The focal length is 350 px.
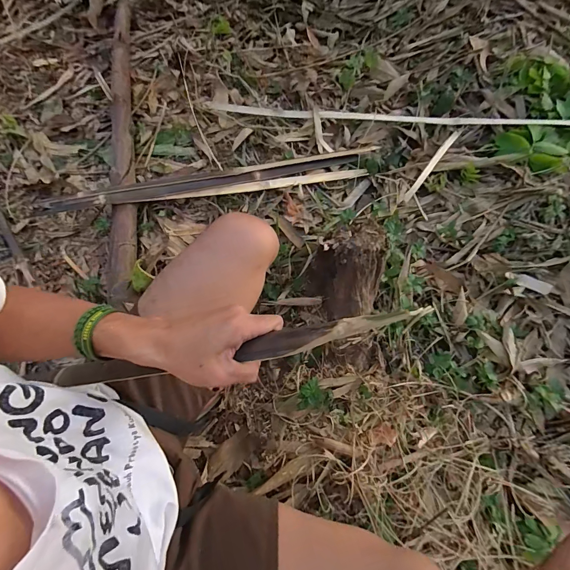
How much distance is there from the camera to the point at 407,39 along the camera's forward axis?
1301 millimetres

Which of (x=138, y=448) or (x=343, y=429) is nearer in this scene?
(x=138, y=448)

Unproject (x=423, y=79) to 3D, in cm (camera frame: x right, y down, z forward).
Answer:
(48.7, -72.4, 122.1)

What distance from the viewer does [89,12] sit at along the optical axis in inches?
46.69

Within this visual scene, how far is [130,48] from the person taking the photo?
1217 millimetres

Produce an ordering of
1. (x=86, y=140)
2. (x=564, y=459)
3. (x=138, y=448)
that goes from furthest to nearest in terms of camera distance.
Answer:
(x=86, y=140), (x=564, y=459), (x=138, y=448)

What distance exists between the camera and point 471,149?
3.737 ft

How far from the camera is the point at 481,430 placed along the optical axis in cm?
79.7

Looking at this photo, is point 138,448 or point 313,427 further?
point 313,427

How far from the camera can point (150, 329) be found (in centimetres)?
33.3

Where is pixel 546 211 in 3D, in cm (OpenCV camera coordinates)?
(75.2, -21.2, 99.7)

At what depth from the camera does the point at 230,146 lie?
1.038 metres

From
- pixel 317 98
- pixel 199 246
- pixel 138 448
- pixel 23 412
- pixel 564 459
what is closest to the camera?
pixel 23 412

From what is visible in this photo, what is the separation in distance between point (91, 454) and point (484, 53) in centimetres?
158.6

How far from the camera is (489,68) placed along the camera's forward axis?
47.05 inches

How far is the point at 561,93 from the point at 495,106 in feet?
0.650

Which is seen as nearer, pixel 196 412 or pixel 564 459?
pixel 196 412

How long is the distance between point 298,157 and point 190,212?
1.159 ft

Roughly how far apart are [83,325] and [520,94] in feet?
4.709

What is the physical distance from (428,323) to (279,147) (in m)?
0.648

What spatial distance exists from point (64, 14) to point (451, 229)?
1.526 m

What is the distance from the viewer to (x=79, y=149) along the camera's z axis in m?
1.027

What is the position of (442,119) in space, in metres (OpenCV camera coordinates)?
(0.511, -0.537, 1.125)
